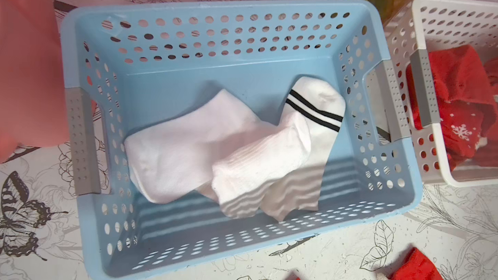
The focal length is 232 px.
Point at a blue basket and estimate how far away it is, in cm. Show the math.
Location: (202, 6)
Opposite edges: (71, 150), (403, 108)
Size in the image = √((403 - 71)² + (150 - 108)²) = 335 px
Real size ≈ 29.2 cm
Depth = focal length · real size / size in the image = 232 · 29.2 / 335 = 20.2 cm
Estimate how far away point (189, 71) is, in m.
0.281
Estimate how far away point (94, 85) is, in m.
0.203
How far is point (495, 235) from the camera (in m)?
0.342
